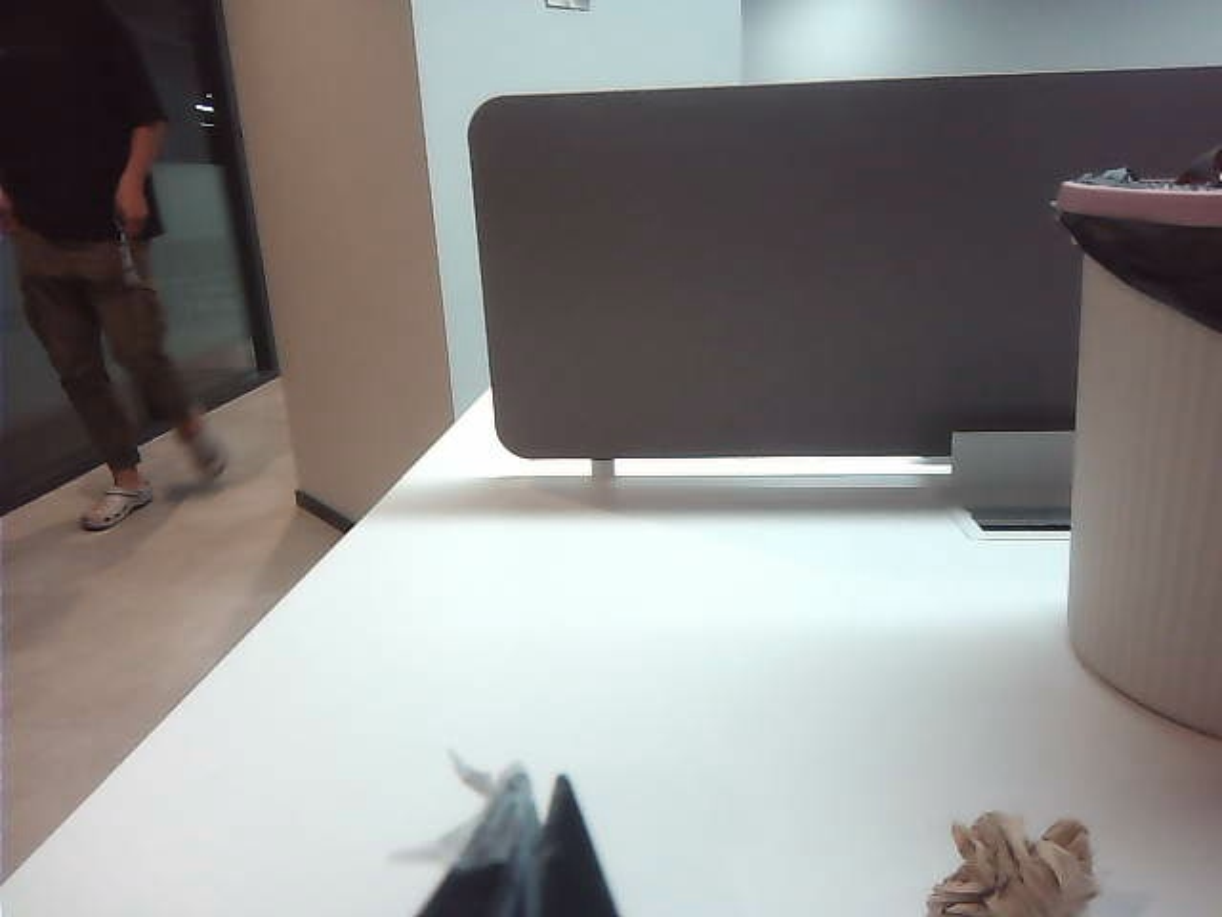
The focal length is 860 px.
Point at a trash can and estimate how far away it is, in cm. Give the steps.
Location: (1150, 499)
Edge pixels: (1137, 188), (1137, 703)
Span in pixels = 703 - 188 = 515 px
Actual span: about 26.3 cm
Distance from the camera = focal length * actual span / span in pixels = 860 * 26.3 / 515 = 43.9 cm
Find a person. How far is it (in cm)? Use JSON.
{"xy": [98, 249], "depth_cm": 252.3}
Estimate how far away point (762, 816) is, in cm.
39.3
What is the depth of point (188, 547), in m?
2.665
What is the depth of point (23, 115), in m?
2.346
